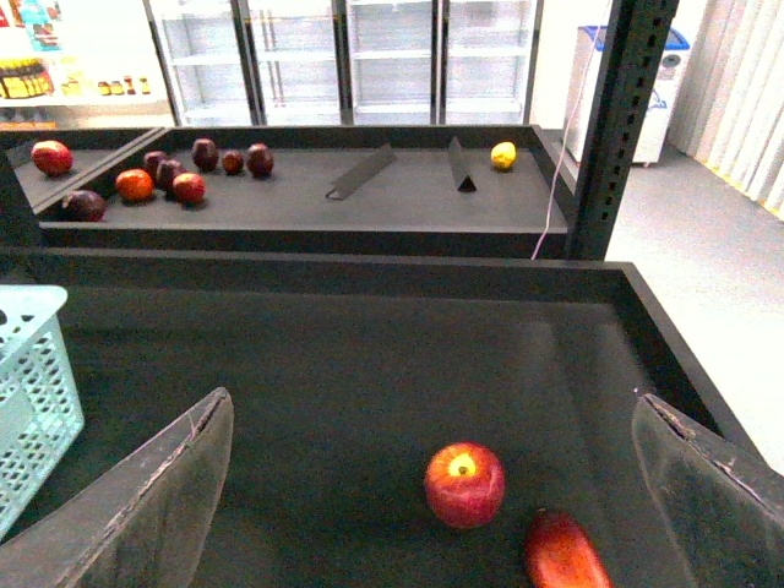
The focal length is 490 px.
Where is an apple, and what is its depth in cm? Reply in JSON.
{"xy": [464, 484], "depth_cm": 48.1}
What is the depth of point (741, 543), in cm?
7.3
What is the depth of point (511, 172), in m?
1.303
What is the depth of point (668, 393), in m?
0.620
